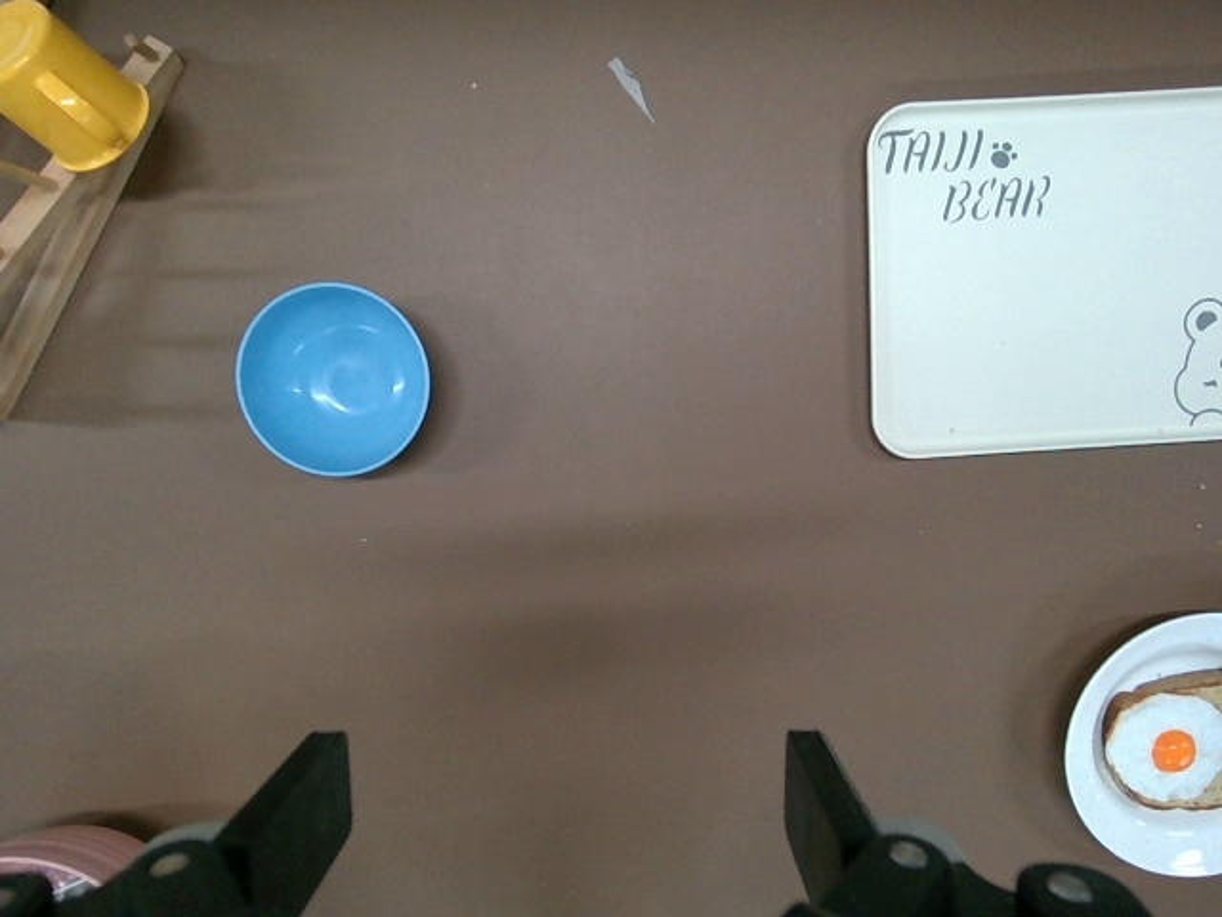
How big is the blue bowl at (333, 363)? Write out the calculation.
True span ≈ 13.5 cm
Opposite edges: (333, 283), (333, 474)
Span in pixels = 474 - 283 = 191 px
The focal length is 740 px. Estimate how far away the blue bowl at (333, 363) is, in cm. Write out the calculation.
Distance = focal length × true span / span in pixels = 740 × 13.5 / 191 = 52.3 cm
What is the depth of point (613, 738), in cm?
60.1
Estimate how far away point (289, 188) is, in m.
0.544
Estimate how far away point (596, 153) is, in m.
0.547
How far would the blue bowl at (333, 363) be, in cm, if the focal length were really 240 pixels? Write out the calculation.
Distance = focal length × true span / span in pixels = 240 × 13.5 / 191 = 17.0 cm
